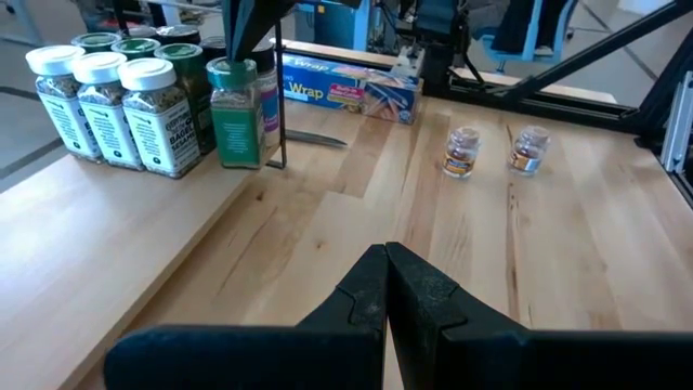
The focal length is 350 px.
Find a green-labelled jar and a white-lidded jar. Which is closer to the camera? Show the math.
Green-labelled jar: pixel (138, 48), depth ≈ 33.3 cm
White-lidded jar: pixel (49, 60), depth ≈ 30.2 cm
Depths: 30.2 < 33.3
Answer: white-lidded jar
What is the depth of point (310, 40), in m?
2.470
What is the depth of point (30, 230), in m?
0.293
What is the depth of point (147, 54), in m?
0.331
